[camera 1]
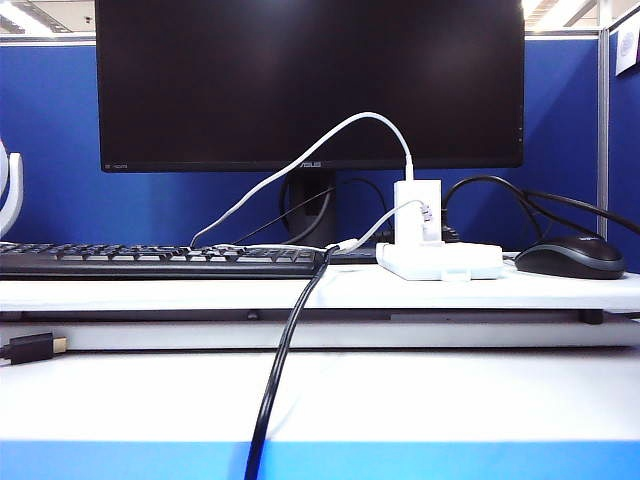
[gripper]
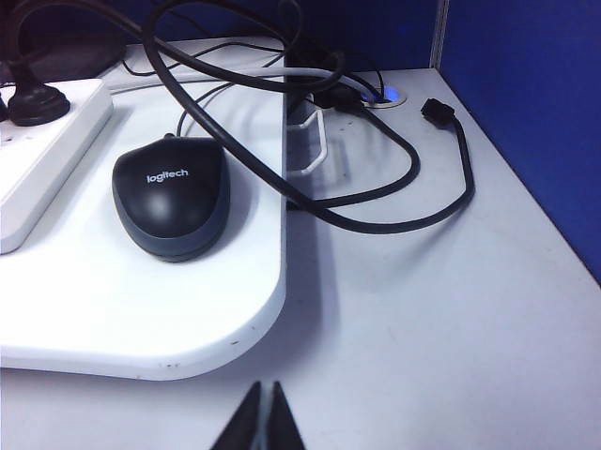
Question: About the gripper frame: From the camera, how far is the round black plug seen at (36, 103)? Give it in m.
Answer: 0.283

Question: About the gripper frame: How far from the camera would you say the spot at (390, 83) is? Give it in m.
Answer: 0.544

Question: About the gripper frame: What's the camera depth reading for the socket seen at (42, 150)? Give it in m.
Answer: 0.256

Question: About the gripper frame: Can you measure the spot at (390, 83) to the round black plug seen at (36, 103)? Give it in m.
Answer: 0.399

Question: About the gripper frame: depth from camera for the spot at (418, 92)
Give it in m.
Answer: 0.519

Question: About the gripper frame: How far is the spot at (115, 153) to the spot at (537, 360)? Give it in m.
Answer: 0.297

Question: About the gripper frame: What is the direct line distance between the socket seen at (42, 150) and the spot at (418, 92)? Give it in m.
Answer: 0.410

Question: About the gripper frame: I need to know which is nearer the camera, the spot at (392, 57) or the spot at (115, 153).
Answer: spot at (115, 153)

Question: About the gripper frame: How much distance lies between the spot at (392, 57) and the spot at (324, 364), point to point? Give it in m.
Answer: 0.457

